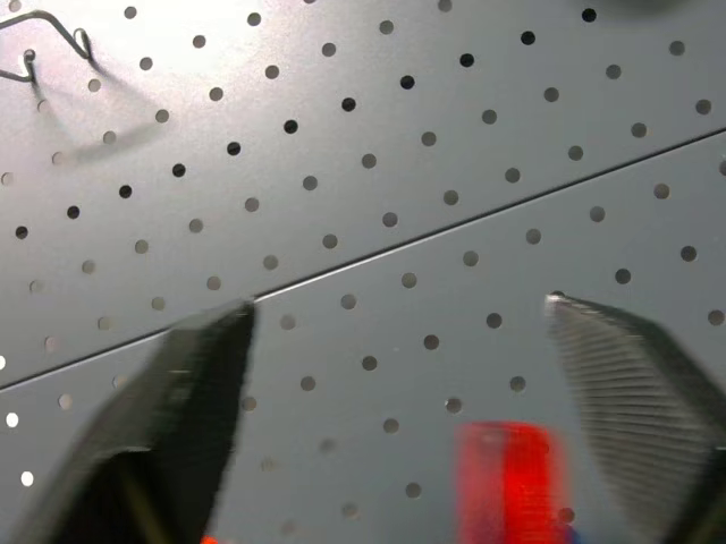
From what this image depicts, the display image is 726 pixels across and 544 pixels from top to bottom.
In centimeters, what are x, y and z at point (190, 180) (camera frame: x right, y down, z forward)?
(-8.3, -4.6, 21.9)

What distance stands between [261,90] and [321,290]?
0.335ft

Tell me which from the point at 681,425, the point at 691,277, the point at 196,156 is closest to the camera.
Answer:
the point at 681,425

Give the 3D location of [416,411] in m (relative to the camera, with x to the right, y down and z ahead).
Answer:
(0.025, 0.061, 0.198)

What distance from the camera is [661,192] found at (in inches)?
7.45

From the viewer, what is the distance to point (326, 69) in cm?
21.3

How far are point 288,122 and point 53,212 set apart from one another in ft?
0.426

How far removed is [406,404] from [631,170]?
5.53 inches

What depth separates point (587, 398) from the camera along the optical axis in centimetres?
8.7

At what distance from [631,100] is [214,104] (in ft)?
0.627

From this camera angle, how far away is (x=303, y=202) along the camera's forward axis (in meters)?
0.210

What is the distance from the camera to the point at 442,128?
0.665 feet

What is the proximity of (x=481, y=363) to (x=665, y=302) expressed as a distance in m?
0.080

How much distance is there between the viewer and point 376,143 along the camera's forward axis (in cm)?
20.7

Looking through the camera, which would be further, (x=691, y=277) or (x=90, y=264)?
(x=90, y=264)

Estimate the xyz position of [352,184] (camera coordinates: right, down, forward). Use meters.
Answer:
(-0.004, -0.042, 0.207)

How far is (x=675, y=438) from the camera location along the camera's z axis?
0.064m

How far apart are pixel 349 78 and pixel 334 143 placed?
3.2 centimetres

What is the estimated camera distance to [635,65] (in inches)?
7.60

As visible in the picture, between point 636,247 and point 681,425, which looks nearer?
point 681,425

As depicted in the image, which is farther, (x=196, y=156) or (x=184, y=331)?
(x=196, y=156)

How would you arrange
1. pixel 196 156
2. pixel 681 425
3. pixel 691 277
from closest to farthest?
pixel 681 425, pixel 691 277, pixel 196 156

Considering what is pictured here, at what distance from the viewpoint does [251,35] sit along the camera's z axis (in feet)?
0.719
